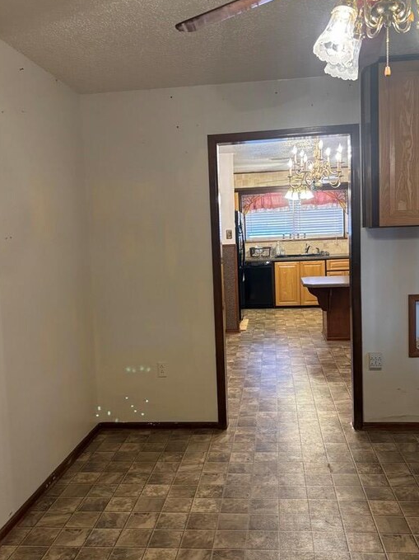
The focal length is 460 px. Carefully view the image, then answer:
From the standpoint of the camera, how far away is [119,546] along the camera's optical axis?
2121 millimetres

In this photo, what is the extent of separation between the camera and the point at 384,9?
128cm

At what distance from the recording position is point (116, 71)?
2877mm

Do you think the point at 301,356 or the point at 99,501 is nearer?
the point at 99,501

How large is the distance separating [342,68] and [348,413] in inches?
108

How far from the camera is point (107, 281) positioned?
11.2 ft

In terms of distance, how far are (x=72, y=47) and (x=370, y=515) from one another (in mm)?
2853

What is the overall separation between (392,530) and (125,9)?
2688 mm

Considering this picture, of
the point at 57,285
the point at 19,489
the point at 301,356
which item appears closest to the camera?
the point at 19,489

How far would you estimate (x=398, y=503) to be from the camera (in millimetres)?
2321

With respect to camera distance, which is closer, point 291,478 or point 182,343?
point 291,478

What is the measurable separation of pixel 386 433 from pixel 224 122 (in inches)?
95.3

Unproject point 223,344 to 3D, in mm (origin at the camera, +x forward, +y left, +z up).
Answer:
(3335, -102, -465)

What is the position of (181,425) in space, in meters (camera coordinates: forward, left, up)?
(3.40, 0.21, -1.07)

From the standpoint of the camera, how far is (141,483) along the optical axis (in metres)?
2.67

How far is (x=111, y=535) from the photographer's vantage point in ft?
7.23

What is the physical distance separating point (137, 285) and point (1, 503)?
63.5 inches

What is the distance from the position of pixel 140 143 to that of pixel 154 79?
44 cm

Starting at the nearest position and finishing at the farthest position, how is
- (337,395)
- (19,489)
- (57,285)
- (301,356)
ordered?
(19,489) → (57,285) → (337,395) → (301,356)

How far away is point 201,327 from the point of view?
3.34 m

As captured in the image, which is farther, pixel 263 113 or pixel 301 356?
pixel 301 356

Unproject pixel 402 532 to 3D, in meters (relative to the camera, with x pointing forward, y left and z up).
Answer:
(2.10, -0.89, -1.17)

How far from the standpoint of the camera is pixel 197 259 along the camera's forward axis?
3301 mm
